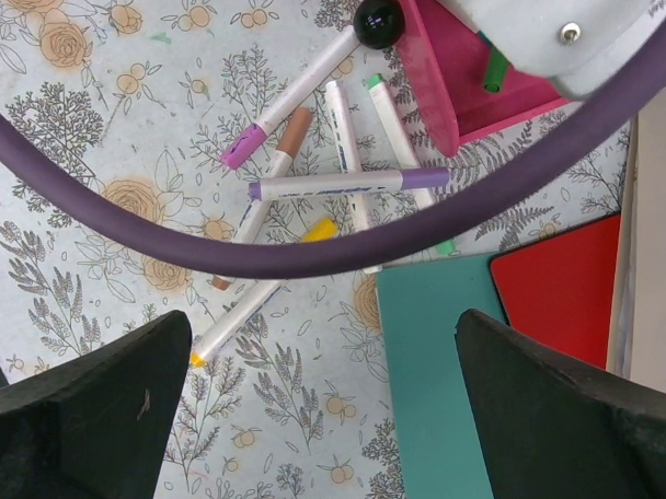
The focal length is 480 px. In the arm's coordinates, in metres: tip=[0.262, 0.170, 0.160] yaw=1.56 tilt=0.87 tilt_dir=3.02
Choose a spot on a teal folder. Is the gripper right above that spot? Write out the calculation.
Teal folder: at (428, 290)
Spot straight below the gripper: (295, 287)
Offset right in the picture ≈ 0.088 m
Offset up in the picture ≈ -0.003 m
Picture right, in the arm's axes = (cos(yaw), sin(yaw)) = (cos(1.56), sin(1.56)) = (0.011, 1.000)
Picture up, in the arm's axes = (-sin(yaw), cos(yaw)) = (-1.000, 0.011)
Move = offset right * picture right + offset up * picture up = 0.088 * (0.011, 1.000) + (-0.003) * (-1.000, 0.011) = (0.004, 0.088) m
New position = tip + move = (0.262, 0.170) + (0.004, 0.088) = (0.266, 0.258) m
Length of the move = sqrt(0.004^2 + 0.088^2) = 0.088 m
Lined up (within 0.02 m)? 0.088 >= 0.02, so no
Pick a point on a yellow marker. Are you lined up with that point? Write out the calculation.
Yellow marker: at (254, 298)
Spot straight below the gripper: (295, 287)
Offset right in the picture ≈ -0.025 m
Offset up in the picture ≈ -0.006 m
Picture right, in the arm's axes = (cos(yaw), sin(yaw)) = (cos(1.56), sin(1.56)) = (0.011, 1.000)
Picture up, in the arm's axes = (-sin(yaw), cos(yaw)) = (-1.000, 0.011)
Move = offset right * picture right + offset up * picture up = -0.025 * (0.011, 1.000) + (-0.006) * (-1.000, 0.011) = (0.006, -0.025) m
New position = tip + move = (0.262, 0.170) + (0.006, -0.025) = (0.268, 0.145) m
Length of the move = sqrt(0.006^2 + (-0.025)^2) = 0.026 m
Lined up (within 0.02 m)? 0.026 >= 0.02, so no
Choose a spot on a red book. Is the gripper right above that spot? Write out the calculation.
Red book: at (554, 274)
Spot straight below the gripper: (295, 287)
Offset right in the picture ≈ 0.175 m
Offset up in the picture ≈ 0.007 m
Picture right, in the arm's axes = (cos(yaw), sin(yaw)) = (cos(1.56), sin(1.56)) = (0.011, 1.000)
Picture up, in the arm's axes = (-sin(yaw), cos(yaw)) = (-1.000, 0.011)
Move = offset right * picture right + offset up * picture up = 0.175 * (0.011, 1.000) + 0.007 * (-1.000, 0.011) = (-0.005, 0.175) m
New position = tip + move = (0.262, 0.170) + (-0.005, 0.175) = (0.257, 0.345) m
Length of the move = sqrt((-0.005)^2 + 0.175^2) = 0.175 m
Lined up (within 0.02 m)? 0.175 >= 0.02, so no
